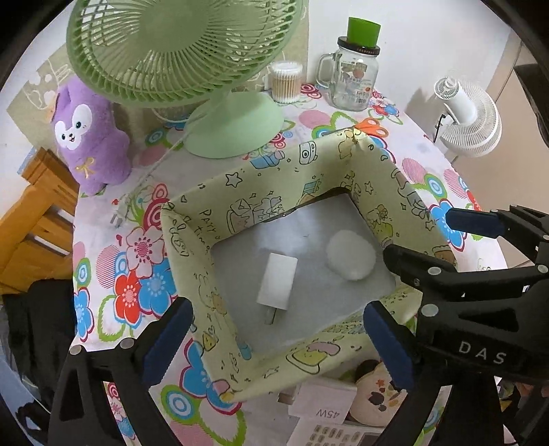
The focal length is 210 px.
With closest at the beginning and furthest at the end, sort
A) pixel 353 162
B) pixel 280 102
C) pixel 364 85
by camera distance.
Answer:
pixel 353 162 → pixel 364 85 → pixel 280 102

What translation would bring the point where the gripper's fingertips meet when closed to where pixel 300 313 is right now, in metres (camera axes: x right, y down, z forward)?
(0.024, 0.038, 0.070)

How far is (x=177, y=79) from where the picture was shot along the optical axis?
131 mm

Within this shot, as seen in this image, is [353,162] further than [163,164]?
No

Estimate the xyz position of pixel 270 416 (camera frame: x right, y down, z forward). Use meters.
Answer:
(-0.007, 0.189, 0.166)

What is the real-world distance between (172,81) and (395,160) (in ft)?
1.05

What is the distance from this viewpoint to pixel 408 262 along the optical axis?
0.331 ft

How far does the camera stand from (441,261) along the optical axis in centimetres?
7.9

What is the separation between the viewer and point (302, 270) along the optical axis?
0.714 feet

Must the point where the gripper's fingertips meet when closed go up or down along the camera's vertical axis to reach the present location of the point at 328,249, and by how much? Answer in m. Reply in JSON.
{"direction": "up", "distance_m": 0.025}

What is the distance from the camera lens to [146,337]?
7.1 centimetres

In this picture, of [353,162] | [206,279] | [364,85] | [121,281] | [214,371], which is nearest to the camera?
[214,371]

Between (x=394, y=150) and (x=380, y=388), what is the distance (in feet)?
1.12

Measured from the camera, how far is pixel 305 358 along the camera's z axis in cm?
12.0

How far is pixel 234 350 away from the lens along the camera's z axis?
0.14 meters

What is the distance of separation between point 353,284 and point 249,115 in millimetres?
288

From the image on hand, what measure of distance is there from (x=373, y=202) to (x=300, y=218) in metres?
0.09

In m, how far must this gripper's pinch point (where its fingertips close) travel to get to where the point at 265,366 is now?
0.06

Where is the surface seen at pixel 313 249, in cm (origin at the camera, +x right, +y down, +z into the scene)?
(4.0, 1.1, 22.6)

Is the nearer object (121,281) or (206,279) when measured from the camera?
(206,279)

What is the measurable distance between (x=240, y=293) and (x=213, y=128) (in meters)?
0.25

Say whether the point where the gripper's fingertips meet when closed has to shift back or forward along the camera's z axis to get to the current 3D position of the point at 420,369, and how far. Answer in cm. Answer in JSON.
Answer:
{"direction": "back", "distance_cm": 8.1}

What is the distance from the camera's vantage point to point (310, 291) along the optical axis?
8.21 inches

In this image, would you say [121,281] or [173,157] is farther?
[173,157]

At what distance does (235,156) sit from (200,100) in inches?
4.34

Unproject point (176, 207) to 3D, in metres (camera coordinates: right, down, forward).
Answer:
(-0.080, -0.025, 0.153)

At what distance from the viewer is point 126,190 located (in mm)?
279
